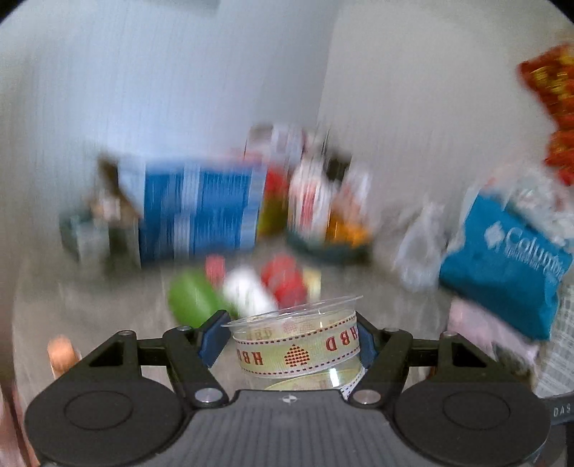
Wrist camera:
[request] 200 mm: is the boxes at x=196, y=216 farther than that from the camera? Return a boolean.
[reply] true
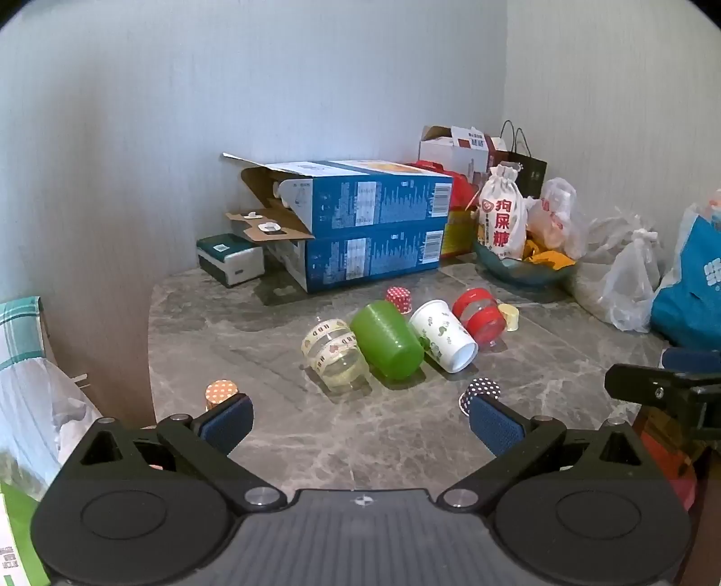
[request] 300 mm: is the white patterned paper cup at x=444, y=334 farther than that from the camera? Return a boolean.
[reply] true
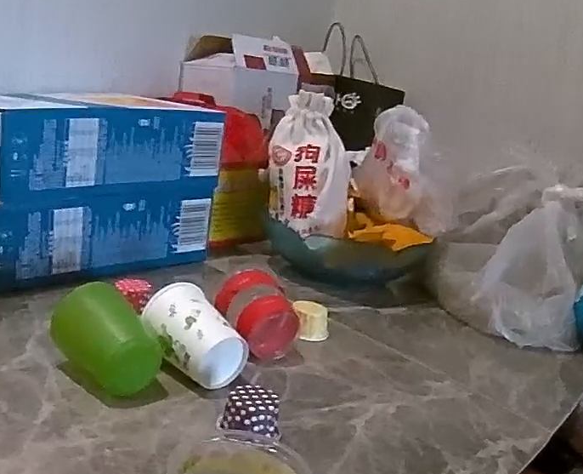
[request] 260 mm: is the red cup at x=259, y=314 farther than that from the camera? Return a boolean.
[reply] true
